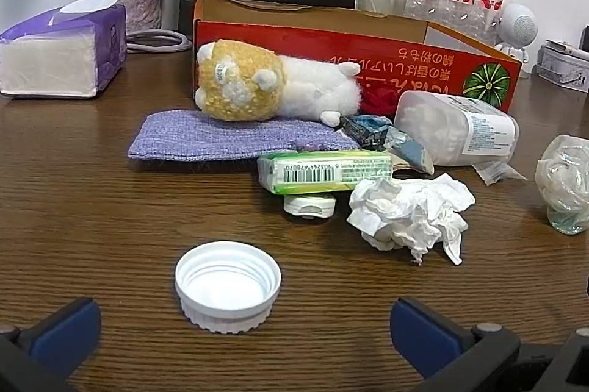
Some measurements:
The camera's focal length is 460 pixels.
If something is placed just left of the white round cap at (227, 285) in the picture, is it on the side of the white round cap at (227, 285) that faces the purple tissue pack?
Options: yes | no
yes
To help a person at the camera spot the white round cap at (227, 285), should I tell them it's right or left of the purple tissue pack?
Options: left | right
right
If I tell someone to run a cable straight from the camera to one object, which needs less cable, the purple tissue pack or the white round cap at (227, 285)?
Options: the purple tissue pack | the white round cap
the white round cap
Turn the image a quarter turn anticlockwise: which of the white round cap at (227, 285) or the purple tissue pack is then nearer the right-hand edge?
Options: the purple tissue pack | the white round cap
the white round cap
